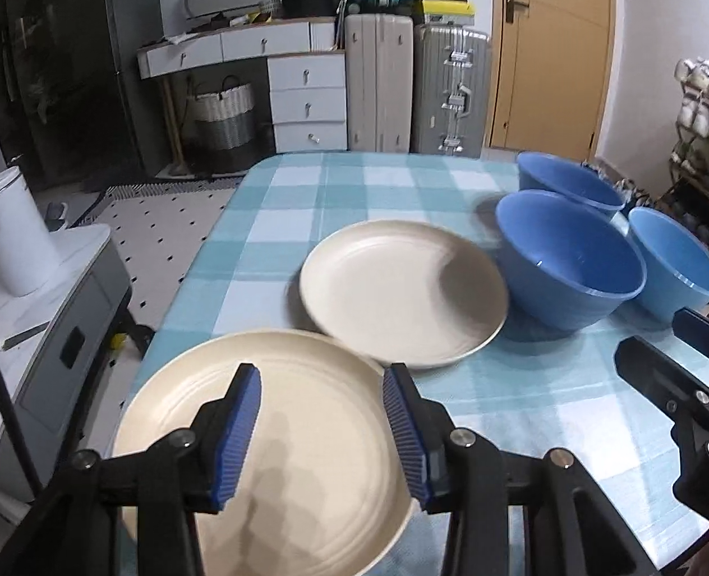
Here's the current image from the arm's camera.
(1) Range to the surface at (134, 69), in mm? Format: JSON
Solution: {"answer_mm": 1214}
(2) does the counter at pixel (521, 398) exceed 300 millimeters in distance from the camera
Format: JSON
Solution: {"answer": false}
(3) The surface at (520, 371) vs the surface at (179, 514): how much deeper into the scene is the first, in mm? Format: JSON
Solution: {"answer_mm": 222}
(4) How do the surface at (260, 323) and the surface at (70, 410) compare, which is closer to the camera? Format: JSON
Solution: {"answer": "surface at (260, 323)"}
